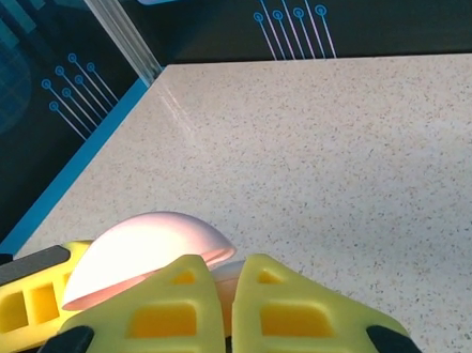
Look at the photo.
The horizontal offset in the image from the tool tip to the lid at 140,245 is 22 millimeters to the left.
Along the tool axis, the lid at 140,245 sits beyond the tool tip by 13 millimeters.
